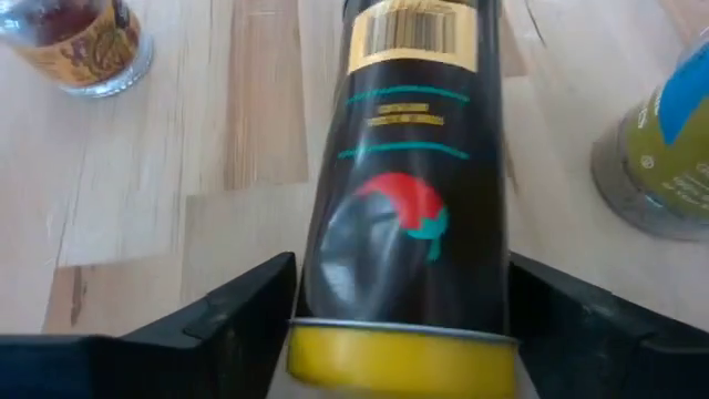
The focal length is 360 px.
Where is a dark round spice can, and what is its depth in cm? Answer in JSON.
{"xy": [400, 331], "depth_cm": 6.3}
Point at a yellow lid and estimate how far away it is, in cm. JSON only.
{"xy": [397, 364], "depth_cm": 6.1}
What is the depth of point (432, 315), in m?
0.064
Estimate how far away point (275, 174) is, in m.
0.131
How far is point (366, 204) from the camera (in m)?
0.073
